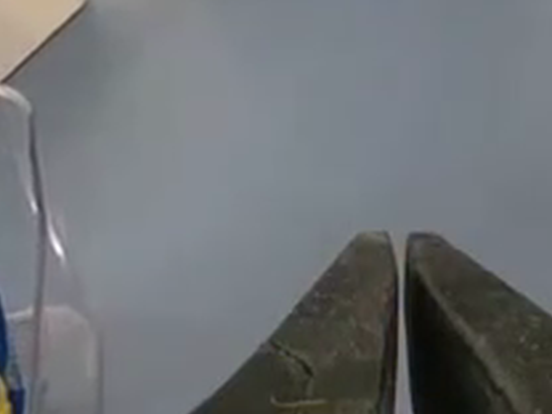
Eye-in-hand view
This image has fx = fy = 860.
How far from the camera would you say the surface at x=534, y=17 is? about 44.5 cm
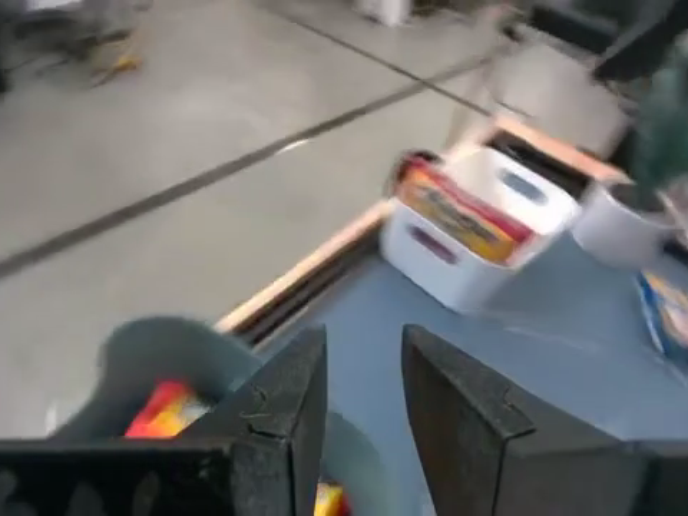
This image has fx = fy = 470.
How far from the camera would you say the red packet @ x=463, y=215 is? about 43.1 cm
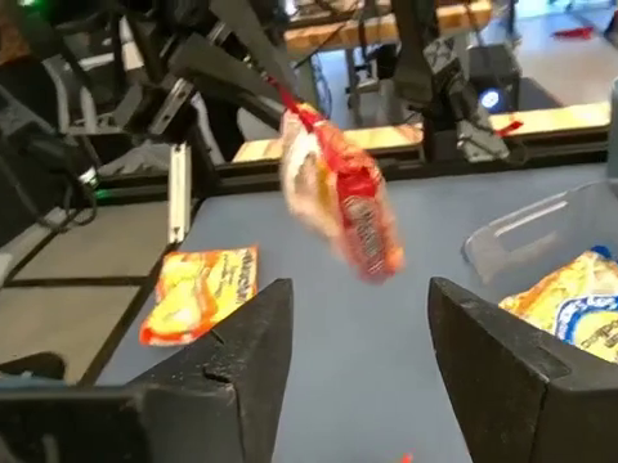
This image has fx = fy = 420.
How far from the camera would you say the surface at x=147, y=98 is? about 28.2 cm
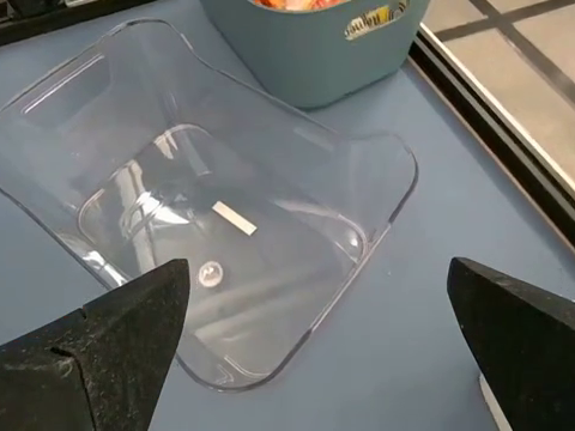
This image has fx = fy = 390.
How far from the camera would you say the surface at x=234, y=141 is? about 36.9 cm
